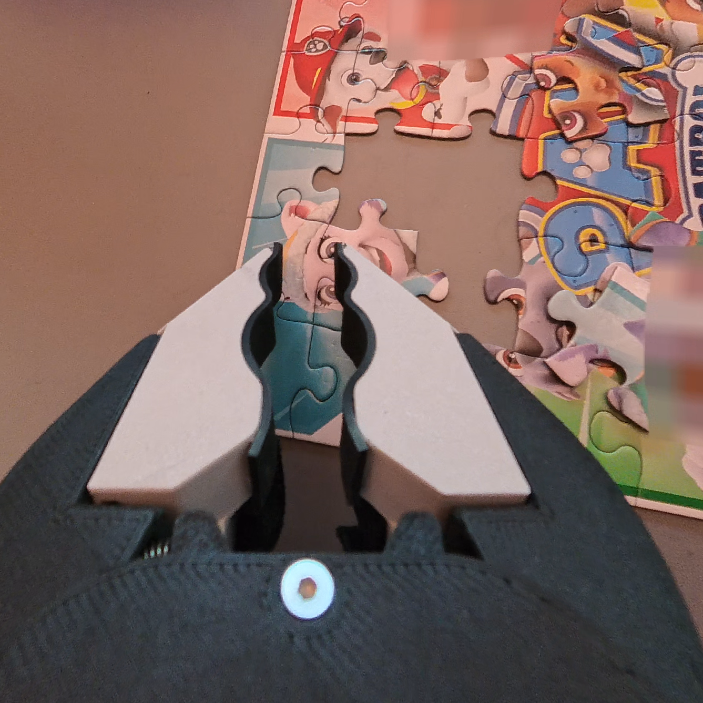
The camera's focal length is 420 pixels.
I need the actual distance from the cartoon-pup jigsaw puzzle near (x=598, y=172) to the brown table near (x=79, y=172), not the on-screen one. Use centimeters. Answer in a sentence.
The distance of the cartoon-pup jigsaw puzzle near (x=598, y=172) from the brown table near (x=79, y=172) is about 20.4 centimeters.
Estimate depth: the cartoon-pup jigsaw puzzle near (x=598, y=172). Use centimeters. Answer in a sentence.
Seen from the camera, the cartoon-pup jigsaw puzzle near (x=598, y=172) lies at a depth of 14.7 centimeters.
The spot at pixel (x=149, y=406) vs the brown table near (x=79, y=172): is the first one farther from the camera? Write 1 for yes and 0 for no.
0
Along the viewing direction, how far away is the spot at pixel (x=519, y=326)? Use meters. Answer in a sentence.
Along the camera's viewing axis, the spot at pixel (x=519, y=326) is 0.144 meters out.
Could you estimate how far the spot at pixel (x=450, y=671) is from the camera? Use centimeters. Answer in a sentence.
Looking through the camera, the spot at pixel (x=450, y=671) is about 4.9 centimeters away.
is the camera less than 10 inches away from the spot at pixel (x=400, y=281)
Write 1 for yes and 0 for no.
1
